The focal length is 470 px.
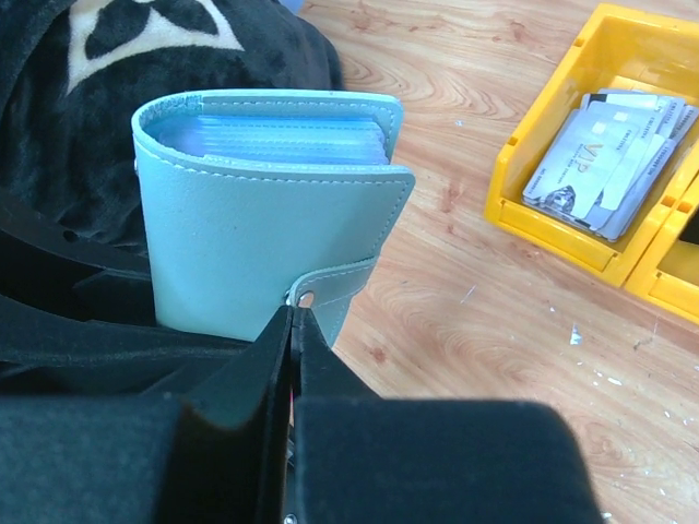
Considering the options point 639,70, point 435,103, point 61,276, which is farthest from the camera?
point 435,103

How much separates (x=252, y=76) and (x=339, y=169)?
283 mm

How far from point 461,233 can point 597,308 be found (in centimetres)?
13.1

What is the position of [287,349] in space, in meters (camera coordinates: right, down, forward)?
(-0.014, 0.020, 0.108)

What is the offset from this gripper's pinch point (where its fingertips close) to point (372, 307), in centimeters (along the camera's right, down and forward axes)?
(3.9, 2.7, 33.0)

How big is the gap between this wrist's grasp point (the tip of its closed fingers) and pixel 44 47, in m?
0.244

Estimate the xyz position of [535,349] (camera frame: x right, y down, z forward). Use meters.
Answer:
(0.156, 0.074, 0.408)

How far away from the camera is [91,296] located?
161 millimetres

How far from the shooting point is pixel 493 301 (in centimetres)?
43.1

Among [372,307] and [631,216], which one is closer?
[631,216]

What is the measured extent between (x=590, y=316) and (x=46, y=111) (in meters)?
0.426

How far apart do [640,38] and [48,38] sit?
0.410 meters

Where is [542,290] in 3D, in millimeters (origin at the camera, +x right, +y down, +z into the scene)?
(164, 25, 416)

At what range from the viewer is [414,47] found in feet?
1.719

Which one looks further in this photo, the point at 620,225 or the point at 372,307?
the point at 372,307

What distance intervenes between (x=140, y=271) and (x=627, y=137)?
0.386 m

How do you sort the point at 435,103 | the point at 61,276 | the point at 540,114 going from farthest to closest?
the point at 435,103 > the point at 540,114 > the point at 61,276

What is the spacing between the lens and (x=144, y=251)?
1.323 feet

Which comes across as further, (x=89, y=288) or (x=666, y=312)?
(x=666, y=312)

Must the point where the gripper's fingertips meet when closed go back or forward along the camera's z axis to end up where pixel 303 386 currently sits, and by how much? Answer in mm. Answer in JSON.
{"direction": "back", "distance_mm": 63}

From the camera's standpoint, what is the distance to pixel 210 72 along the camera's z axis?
13.25 inches

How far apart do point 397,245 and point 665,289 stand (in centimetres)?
22.5

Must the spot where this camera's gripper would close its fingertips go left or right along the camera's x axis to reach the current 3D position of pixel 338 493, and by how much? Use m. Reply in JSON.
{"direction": "right", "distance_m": 0.016}

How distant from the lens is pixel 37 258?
0.487ft

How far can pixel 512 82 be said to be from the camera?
1.534 ft

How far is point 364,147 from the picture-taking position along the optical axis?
0.134 metres

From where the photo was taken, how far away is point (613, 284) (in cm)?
36.8
